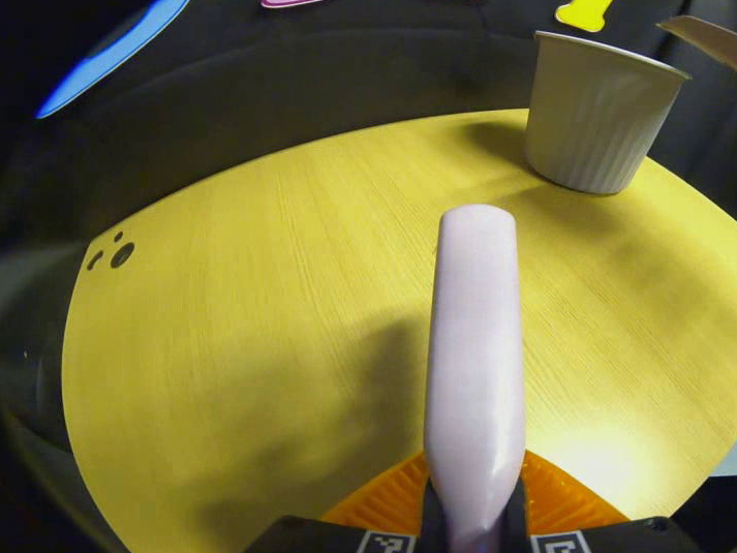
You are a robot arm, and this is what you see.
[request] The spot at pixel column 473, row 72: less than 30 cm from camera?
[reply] no
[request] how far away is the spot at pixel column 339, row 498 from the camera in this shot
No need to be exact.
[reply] 18 cm
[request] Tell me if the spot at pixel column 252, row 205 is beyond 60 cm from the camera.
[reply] no
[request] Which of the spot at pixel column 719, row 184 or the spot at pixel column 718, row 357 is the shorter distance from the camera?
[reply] the spot at pixel column 718, row 357
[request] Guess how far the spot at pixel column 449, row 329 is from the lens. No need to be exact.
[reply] 12 cm
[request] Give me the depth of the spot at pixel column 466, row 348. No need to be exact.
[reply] 11 cm
